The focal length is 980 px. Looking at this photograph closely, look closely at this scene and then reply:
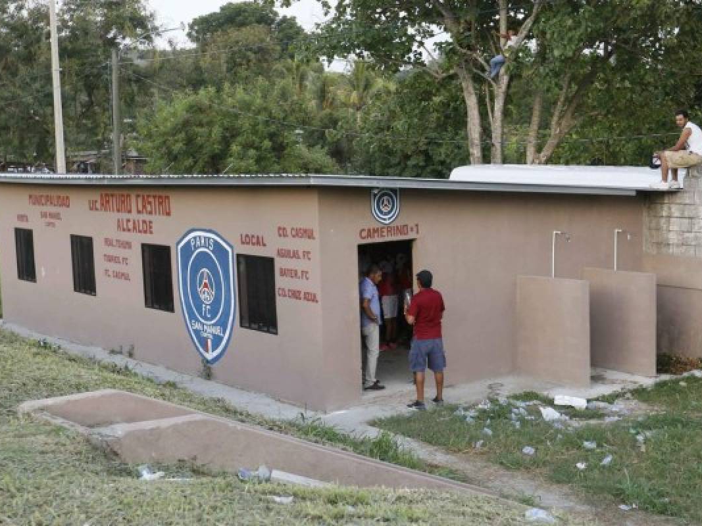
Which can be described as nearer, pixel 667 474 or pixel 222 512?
pixel 222 512

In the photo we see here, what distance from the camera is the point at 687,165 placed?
1498 centimetres

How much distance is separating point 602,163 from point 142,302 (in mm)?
14139

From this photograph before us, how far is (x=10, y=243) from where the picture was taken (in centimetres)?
1909

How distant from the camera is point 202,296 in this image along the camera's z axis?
45.6 feet

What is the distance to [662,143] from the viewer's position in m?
23.2

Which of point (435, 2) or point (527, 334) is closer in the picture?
point (527, 334)

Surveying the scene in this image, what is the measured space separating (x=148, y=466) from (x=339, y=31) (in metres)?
17.0

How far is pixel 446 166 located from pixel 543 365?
17.2m

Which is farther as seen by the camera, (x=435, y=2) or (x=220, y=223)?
(x=435, y=2)

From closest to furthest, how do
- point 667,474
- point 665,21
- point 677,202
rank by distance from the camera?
1. point 667,474
2. point 677,202
3. point 665,21

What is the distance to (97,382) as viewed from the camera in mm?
7857

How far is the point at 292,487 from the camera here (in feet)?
17.7

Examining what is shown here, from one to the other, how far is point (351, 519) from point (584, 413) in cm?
768

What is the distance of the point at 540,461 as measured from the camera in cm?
982

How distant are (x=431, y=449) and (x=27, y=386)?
15.1 ft

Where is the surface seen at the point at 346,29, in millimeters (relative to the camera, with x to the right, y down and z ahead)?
(-102, -5151, 21563)

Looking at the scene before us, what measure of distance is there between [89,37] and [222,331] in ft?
79.9

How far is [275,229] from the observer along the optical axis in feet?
40.9

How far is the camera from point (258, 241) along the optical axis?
12.8 metres

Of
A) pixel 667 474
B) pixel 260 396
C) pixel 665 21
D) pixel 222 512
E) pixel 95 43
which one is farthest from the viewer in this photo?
pixel 95 43

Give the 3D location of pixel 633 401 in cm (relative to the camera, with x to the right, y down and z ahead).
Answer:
(368, 180, 1281)

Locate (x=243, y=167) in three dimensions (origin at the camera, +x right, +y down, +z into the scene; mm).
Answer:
(-3362, -2982, 30458)
